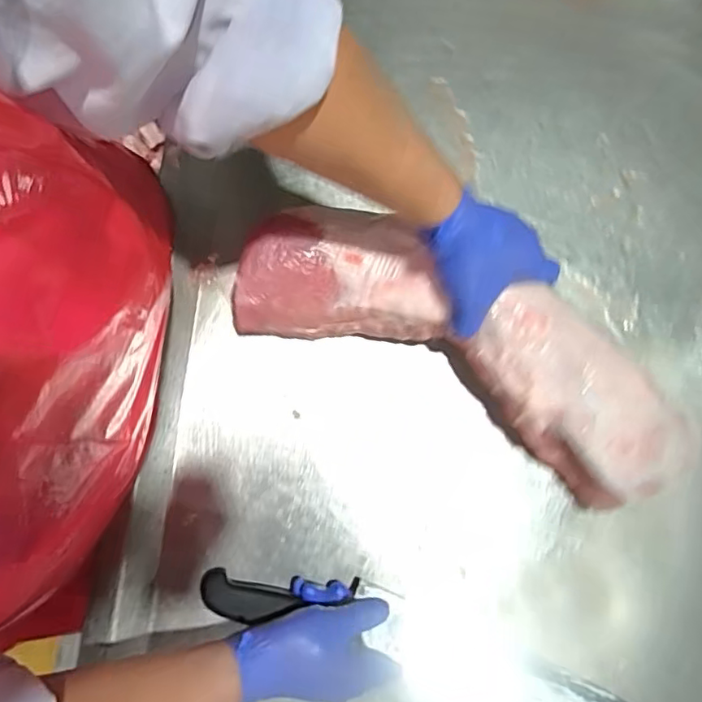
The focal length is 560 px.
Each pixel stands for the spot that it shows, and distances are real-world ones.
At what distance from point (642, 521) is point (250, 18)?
0.52 m

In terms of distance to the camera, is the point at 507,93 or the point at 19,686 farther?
the point at 507,93

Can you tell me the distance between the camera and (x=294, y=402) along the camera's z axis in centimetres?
53.0

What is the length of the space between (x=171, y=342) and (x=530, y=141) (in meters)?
0.42

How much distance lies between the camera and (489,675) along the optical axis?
1.622ft

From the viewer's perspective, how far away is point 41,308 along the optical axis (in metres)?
0.26

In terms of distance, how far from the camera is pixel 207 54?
0.957 ft

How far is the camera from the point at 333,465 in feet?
1.70

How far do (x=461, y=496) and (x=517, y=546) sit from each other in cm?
6.5

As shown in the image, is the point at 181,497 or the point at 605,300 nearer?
the point at 181,497

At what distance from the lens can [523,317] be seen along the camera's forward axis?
1.525 feet

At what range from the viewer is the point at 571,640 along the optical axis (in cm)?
50.4

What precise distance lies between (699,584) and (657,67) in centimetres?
51.9

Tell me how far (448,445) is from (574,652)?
0.20 m

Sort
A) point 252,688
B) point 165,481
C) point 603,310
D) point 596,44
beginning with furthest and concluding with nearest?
1. point 596,44
2. point 603,310
3. point 165,481
4. point 252,688

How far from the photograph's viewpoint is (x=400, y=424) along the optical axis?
535 mm

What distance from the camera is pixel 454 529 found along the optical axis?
52.5 cm

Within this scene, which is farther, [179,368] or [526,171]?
[526,171]

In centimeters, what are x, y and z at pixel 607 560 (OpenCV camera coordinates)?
(23.2, 19.0, 52.0)

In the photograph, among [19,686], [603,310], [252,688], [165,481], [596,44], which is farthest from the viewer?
[596,44]

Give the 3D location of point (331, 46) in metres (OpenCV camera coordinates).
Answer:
(-0.011, -0.165, 0.298)

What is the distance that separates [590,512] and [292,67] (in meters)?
0.45

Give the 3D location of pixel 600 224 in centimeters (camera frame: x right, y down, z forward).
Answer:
(25.2, -12.8, 57.1)
